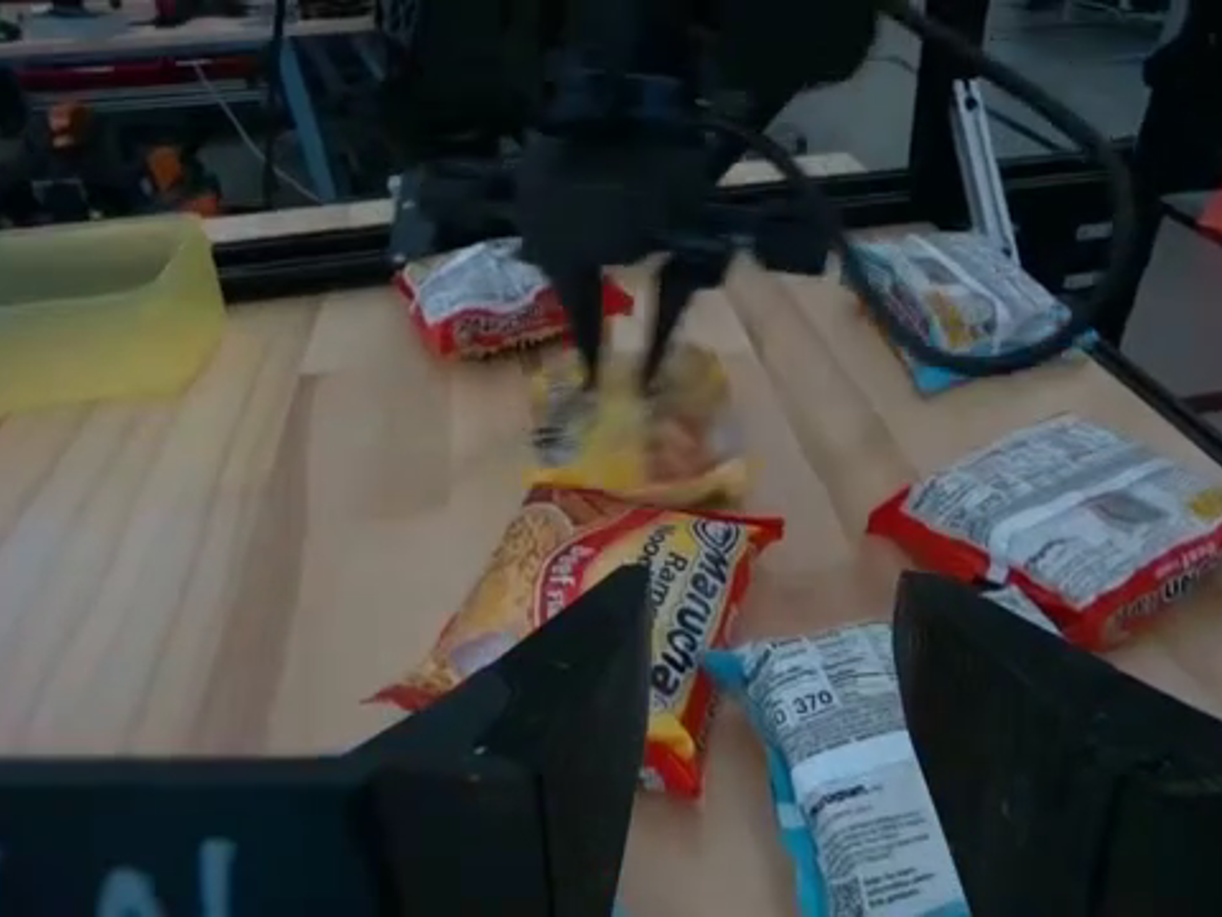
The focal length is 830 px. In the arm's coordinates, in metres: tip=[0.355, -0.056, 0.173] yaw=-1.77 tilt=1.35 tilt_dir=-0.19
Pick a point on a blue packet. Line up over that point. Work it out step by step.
Blue packet: at (838, 775)
Spot straight below the gripper: below the picture
Error right in the picture ~ 0.023 m
Error up in the picture ~ 0.076 m
Picture right, in the arm's axes = (cos(yaw), sin(yaw)) = (cos(-1.77), sin(-1.77)) = (-0.198, -0.980)
Picture up, in the arm's axes = (-sin(yaw), cos(yaw)) = (0.980, -0.198)
Move = error right * picture right + error up * picture up = 0.023 * (-0.198, -0.980) + 0.076 * (0.980, -0.198) = (0.070, -0.038) m
Target = tip + move = (0.355, -0.056) + (0.070, -0.038) = (0.425, -0.094) m
Distance to move = sqrt(0.070**2 + (-0.038)**2) = 0.080 m
Lined up to begin with (within 0.02 m)? 0.080 >= 0.02, so no
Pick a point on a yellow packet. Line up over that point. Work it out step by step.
Yellow packet: at (642, 441)
Spot straight below the gripper: below the picture
Error right in the picture ~ -0.047 m
Error up in the picture ~ 0.249 m
Picture right, in the arm's axes = (cos(yaw), sin(yaw)) = (cos(-1.77), sin(-1.77)) = (-0.198, -0.980)
Picture up, in the arm's axes = (-sin(yaw), cos(yaw)) = (0.980, -0.198)
Move = error right * picture right + error up * picture up = -0.047 * (-0.198, -0.980) + 0.249 * (0.980, -0.198) = (0.253, -0.003) m
Target = tip + move = (0.355, -0.056) + (0.253, -0.003) = (0.608, -0.059) m
Distance to move = sqrt(0.253**2 + (-0.003)**2) = 0.253 m
Lined up to begin with (within 0.02 m)? 0.253 >= 0.02, so no
